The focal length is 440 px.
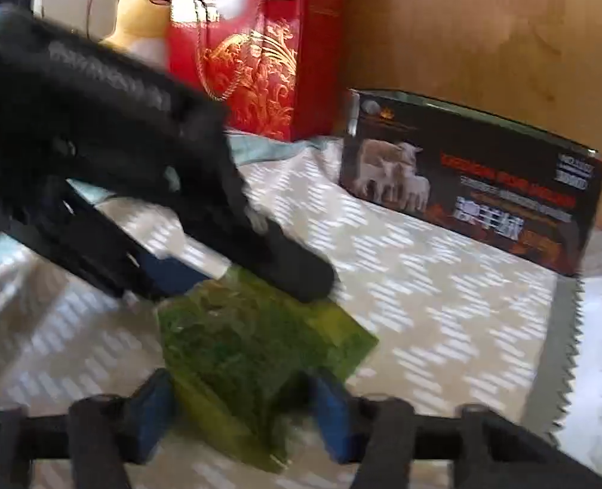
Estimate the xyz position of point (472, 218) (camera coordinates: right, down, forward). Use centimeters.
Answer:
(12.3, -1.9, 30.2)

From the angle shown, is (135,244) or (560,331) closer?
(135,244)

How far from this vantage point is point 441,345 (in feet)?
0.631

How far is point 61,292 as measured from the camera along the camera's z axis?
200 millimetres

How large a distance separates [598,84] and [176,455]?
49.0 cm

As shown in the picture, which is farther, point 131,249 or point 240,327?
point 131,249

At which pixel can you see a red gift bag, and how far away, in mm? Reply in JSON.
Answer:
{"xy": [251, 58], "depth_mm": 486}

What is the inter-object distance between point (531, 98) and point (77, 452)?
506 mm

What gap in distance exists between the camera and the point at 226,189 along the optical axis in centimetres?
10.3

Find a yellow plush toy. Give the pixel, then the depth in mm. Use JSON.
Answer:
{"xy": [144, 11], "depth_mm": 519}

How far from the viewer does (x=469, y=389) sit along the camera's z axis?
168 mm

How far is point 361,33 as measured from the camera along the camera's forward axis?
507 mm

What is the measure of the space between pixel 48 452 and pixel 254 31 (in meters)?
0.489

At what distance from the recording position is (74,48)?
0.083 m

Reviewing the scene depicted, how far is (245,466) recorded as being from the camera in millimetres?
131

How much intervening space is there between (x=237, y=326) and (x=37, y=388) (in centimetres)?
9.0

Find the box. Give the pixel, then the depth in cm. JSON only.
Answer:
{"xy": [472, 184], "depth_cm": 29.5}

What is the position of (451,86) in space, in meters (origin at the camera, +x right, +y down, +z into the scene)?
(0.178, -0.182, 0.476)

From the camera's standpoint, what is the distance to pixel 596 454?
0.418 feet

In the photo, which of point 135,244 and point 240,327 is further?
point 135,244
